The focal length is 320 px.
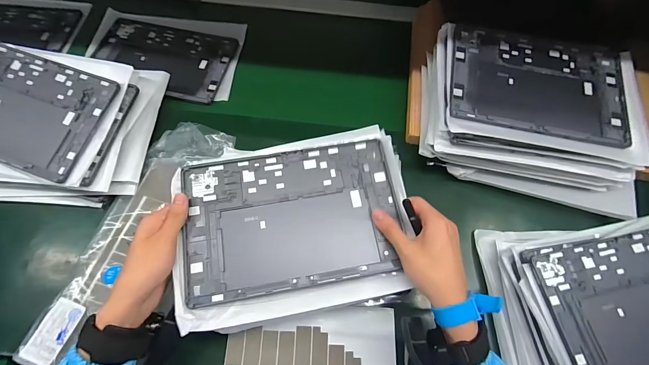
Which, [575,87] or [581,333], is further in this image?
[575,87]

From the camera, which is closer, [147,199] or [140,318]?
[140,318]

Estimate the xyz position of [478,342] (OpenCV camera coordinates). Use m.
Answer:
(0.157, 0.163, 0.324)

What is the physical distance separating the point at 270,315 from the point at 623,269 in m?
0.456

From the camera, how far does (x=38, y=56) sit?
493 millimetres

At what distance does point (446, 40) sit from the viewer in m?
0.494

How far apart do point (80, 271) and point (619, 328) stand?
2.315 ft

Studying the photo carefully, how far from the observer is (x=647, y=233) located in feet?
1.429

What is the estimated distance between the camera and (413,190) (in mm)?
542

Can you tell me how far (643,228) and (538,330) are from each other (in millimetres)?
209

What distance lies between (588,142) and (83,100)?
73.8 cm

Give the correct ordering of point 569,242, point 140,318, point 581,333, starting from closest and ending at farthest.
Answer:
1. point 140,318
2. point 581,333
3. point 569,242

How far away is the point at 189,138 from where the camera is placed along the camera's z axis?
505mm

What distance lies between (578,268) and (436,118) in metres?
0.270

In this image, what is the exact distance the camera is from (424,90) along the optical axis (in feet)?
1.772

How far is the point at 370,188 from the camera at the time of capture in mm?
399

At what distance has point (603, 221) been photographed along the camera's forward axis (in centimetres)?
48.9

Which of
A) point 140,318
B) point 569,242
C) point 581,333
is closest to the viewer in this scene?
point 140,318

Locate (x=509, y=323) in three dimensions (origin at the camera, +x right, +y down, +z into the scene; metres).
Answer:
(0.248, 0.189, 0.427)

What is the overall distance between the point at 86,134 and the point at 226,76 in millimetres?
248

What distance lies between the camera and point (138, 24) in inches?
25.40

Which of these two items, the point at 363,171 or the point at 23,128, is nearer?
the point at 363,171

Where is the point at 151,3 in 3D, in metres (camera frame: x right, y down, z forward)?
(-0.372, -0.385, 0.682)
